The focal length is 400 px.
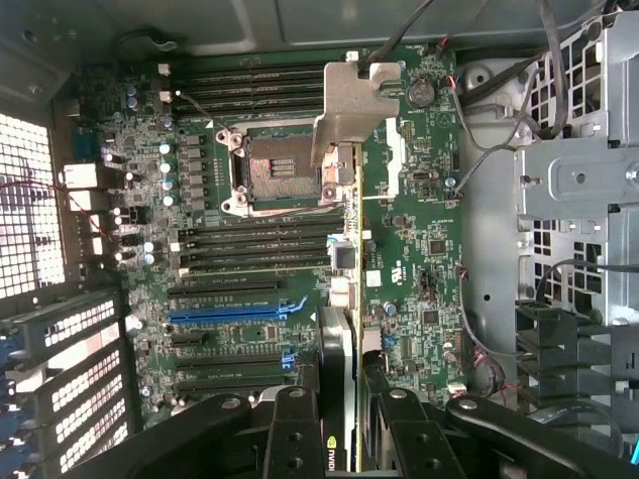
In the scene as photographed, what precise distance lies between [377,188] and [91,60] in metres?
0.246

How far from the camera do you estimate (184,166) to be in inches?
12.69

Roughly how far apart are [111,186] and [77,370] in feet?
0.466

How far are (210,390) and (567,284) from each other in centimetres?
29.6

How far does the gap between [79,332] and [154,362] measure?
0.263ft

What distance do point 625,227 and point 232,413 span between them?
0.269 m

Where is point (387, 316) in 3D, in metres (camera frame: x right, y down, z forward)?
(0.056, 0.064, 0.331)

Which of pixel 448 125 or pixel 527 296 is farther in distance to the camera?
pixel 527 296

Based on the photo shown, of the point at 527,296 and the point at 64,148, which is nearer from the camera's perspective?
the point at 64,148

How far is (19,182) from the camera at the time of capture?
0.237 m

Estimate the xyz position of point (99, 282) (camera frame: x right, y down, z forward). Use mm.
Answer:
(-177, 35, 317)

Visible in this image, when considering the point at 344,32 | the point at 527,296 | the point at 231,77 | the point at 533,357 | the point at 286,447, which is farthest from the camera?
the point at 527,296

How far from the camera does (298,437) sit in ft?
0.279

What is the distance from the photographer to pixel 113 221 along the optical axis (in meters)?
0.323

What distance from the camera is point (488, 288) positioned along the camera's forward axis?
0.347 metres

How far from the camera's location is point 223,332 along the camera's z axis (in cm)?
33.2

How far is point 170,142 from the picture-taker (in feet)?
1.054

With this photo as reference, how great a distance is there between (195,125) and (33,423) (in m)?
0.230

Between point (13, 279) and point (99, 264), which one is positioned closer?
point (13, 279)

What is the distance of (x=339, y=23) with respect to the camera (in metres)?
0.282

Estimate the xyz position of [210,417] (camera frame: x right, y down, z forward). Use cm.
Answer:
(-2.6, 4.3, 9.4)

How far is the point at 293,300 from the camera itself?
1.081 feet

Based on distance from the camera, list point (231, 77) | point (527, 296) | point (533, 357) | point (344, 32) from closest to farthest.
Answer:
point (533, 357) < point (344, 32) < point (231, 77) < point (527, 296)
